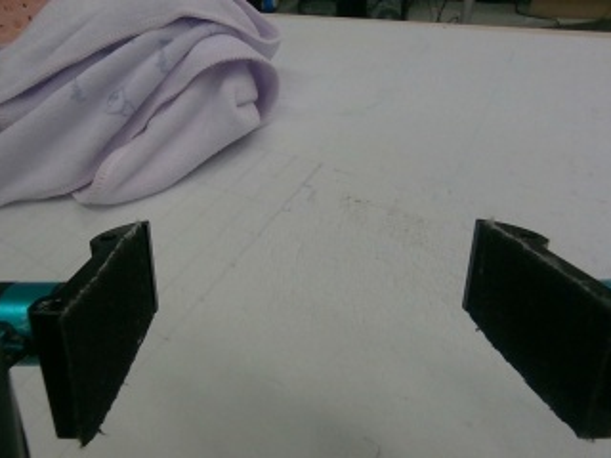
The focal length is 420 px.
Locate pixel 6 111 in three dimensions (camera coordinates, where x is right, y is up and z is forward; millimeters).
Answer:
(-192, 76, 249)

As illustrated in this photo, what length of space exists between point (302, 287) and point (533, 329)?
0.382ft

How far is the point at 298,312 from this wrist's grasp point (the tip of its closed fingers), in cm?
7.3

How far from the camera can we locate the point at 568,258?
19.4 centimetres

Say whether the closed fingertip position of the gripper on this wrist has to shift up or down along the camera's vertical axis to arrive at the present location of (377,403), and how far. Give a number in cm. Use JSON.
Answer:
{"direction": "down", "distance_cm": 5.5}

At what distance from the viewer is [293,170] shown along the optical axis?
0.844ft

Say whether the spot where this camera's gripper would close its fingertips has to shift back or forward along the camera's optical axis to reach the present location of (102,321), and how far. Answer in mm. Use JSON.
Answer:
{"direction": "back", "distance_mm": 40}

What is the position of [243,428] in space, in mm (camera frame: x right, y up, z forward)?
(-22, -70, 144)

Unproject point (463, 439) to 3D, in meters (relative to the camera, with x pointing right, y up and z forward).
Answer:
(0.051, -0.069, 0.140)

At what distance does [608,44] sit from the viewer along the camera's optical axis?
0.361m

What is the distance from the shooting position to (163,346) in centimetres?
16.9

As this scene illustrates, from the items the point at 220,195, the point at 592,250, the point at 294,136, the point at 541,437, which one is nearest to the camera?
the point at 541,437

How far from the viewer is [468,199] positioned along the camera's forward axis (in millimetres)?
228

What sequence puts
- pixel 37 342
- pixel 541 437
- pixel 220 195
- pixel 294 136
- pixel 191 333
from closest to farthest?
1. pixel 37 342
2. pixel 541 437
3. pixel 191 333
4. pixel 220 195
5. pixel 294 136

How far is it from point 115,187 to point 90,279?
19.2cm

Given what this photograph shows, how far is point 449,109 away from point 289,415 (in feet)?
0.784

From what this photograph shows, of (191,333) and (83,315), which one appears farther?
(191,333)

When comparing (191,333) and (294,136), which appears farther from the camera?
(294,136)

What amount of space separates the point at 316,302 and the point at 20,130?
20.4 centimetres

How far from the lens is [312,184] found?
246 mm

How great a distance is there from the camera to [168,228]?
0.739ft

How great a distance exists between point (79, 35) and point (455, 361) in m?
0.272

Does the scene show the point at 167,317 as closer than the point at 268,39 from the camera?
Yes

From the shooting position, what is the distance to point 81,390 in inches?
2.56

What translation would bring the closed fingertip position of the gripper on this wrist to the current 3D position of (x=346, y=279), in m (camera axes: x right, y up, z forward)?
(0.020, -0.017, 0.079)

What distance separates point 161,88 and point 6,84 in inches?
4.04

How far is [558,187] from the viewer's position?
231 mm
